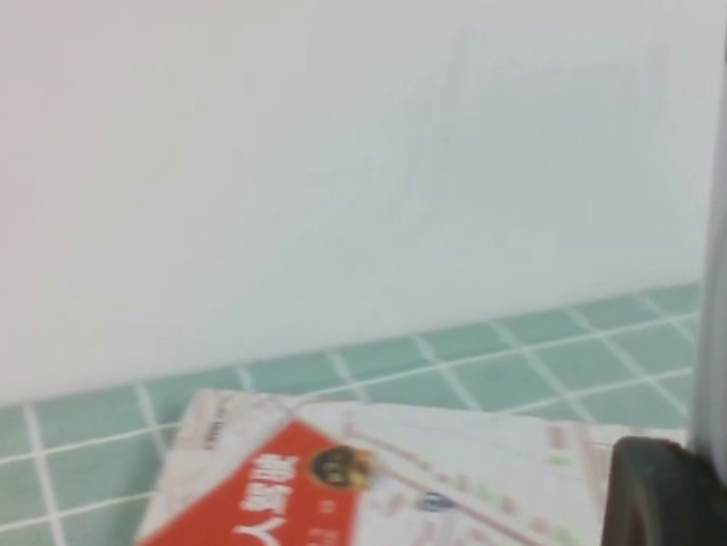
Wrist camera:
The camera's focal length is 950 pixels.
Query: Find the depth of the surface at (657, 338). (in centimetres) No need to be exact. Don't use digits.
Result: fifty-seven centimetres
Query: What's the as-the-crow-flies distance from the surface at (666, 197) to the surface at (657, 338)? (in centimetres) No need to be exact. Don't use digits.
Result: nine centimetres
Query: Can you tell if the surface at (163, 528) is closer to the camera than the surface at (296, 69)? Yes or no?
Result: yes
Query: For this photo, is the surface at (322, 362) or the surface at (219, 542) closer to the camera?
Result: the surface at (219, 542)
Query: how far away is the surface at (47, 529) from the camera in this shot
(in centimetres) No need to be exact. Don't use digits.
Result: forty centimetres
